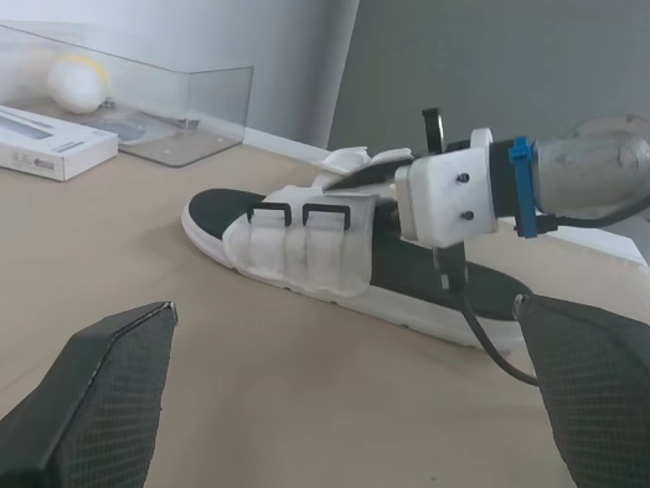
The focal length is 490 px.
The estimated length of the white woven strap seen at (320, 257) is 10.0 cm.
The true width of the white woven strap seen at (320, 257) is 6.9 cm.
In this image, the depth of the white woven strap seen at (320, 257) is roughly 32.0 cm.
